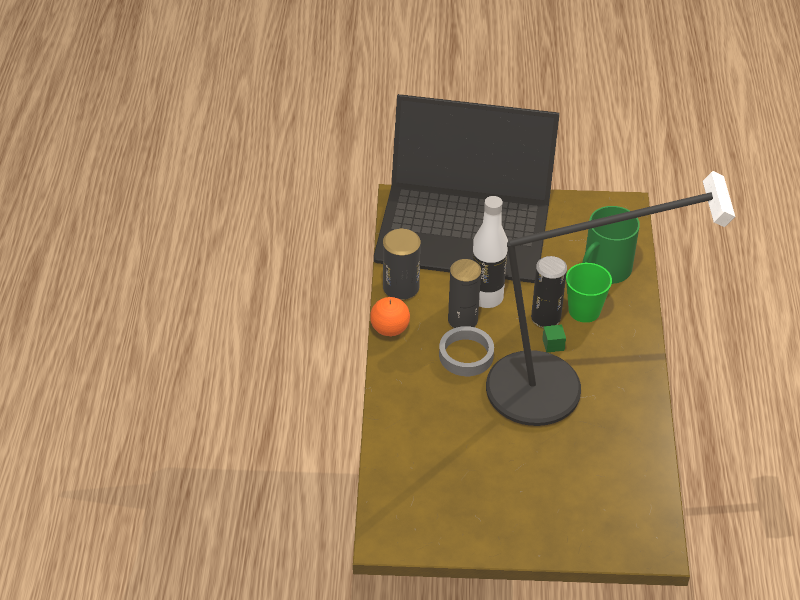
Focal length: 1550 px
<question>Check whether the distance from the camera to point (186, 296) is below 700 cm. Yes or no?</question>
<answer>yes</answer>
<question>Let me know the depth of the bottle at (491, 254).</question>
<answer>268 cm</answer>
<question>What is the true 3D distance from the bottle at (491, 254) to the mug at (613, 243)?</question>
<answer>23 cm</answer>
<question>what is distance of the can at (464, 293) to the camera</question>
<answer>267 cm</answer>
